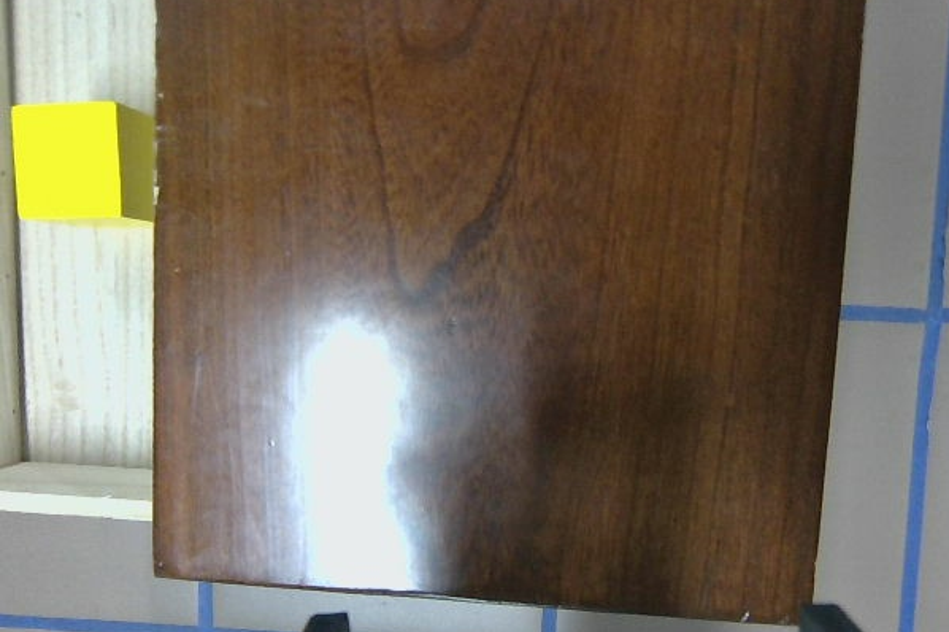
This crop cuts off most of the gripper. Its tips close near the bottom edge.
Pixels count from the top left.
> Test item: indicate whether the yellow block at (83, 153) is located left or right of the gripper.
The answer is left.
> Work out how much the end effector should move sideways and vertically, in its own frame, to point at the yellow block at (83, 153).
You'd move 22.1 centimetres to the left and 13.7 centimetres up.
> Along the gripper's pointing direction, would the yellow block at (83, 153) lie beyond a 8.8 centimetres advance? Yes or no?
Yes
